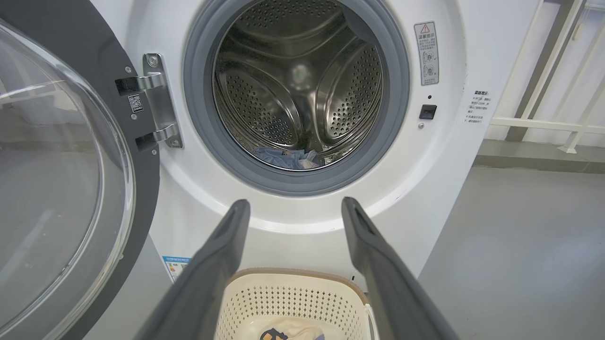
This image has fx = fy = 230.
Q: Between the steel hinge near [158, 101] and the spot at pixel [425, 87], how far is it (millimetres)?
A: 378 mm
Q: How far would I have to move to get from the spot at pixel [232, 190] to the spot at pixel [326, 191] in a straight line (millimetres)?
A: 166 mm
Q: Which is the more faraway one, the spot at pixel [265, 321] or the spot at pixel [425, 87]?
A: the spot at pixel [265, 321]
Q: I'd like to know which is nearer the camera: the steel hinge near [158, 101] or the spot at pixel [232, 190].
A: the steel hinge near [158, 101]
